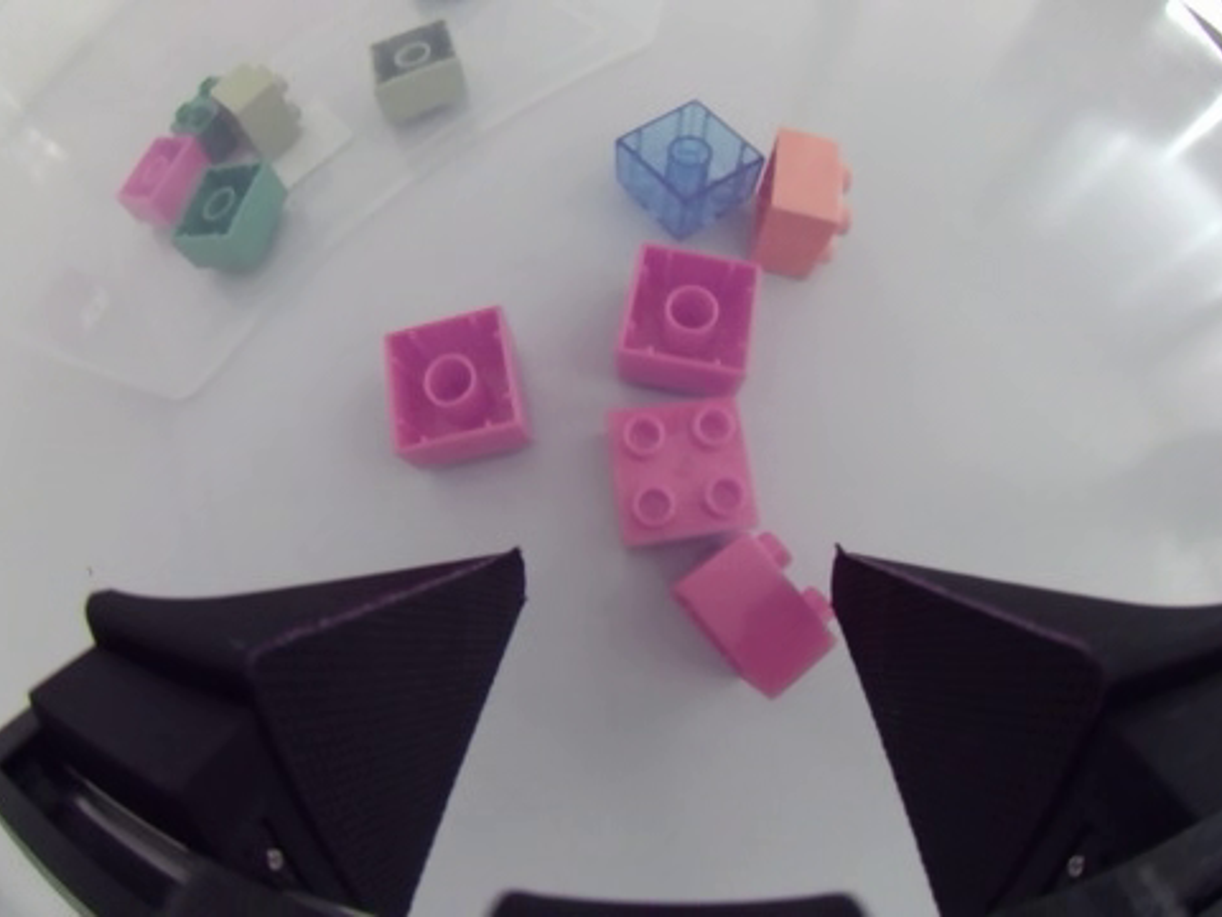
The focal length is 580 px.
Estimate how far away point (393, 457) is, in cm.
14.4
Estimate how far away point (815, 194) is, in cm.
14.4
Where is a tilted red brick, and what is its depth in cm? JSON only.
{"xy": [754, 612], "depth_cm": 11.2}
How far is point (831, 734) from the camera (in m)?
0.133
